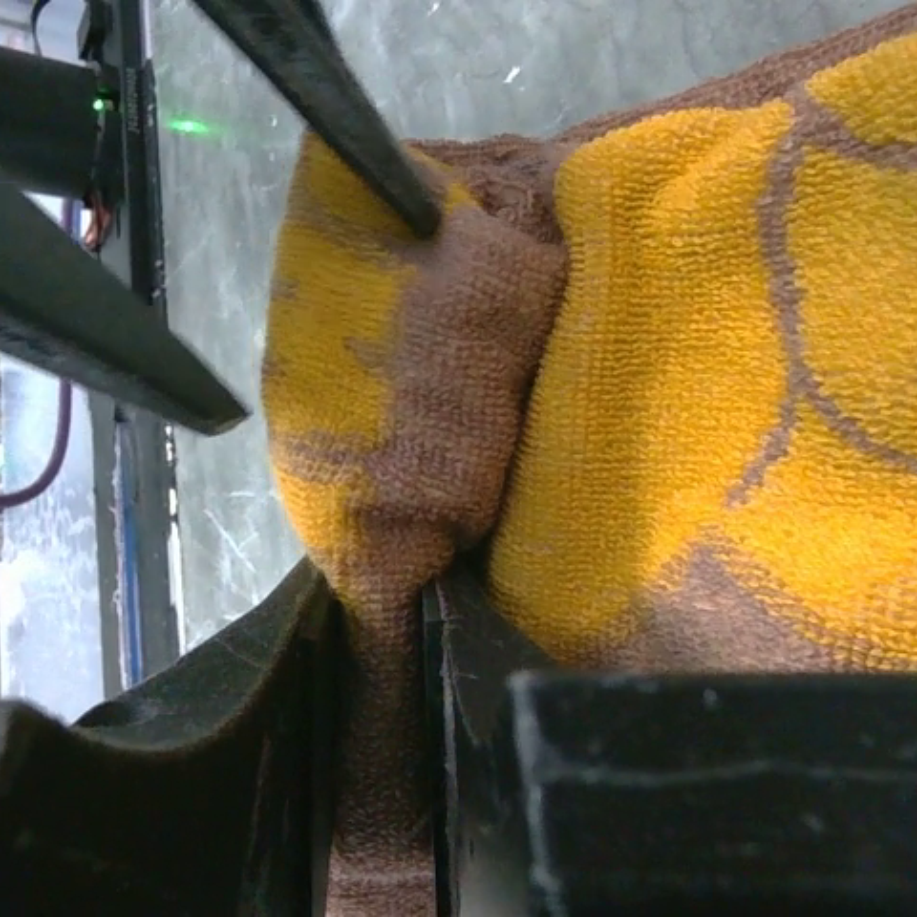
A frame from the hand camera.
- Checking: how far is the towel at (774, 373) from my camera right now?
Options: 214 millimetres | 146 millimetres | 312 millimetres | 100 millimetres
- 100 millimetres
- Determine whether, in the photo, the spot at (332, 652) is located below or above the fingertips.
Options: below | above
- below
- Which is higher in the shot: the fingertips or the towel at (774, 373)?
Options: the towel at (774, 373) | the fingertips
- the towel at (774, 373)
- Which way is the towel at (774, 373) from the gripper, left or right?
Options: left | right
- right
